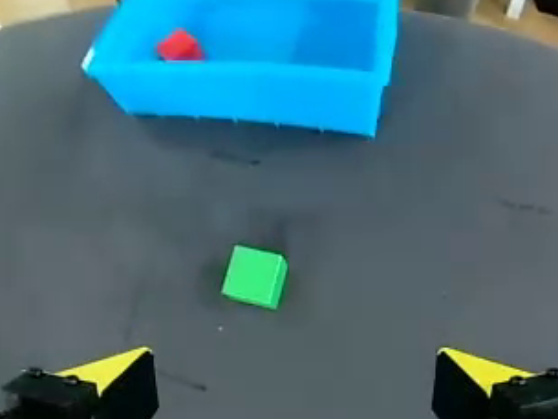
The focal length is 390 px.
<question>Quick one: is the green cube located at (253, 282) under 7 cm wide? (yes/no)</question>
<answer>Yes</answer>
